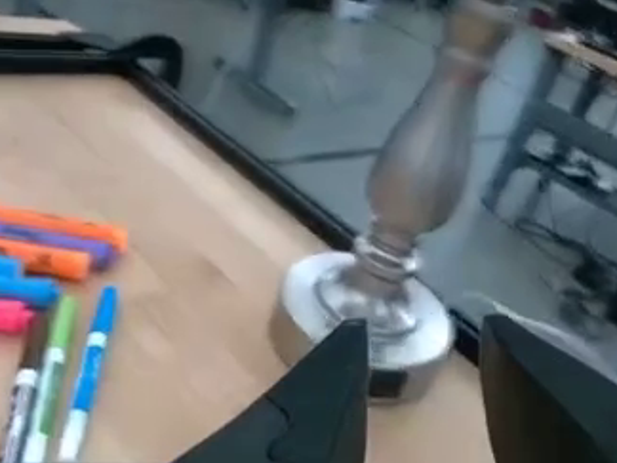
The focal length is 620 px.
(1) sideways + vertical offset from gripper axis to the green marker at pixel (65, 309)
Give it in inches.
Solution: Left by 7.6 in; down by 4.7 in.
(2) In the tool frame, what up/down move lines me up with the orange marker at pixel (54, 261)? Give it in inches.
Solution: Down by 4.0 in.
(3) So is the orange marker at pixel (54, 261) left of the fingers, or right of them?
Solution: Left.
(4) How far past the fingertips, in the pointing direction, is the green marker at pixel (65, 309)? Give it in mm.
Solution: 240 mm.
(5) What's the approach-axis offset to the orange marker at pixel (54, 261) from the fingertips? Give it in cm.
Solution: 27.6 cm.
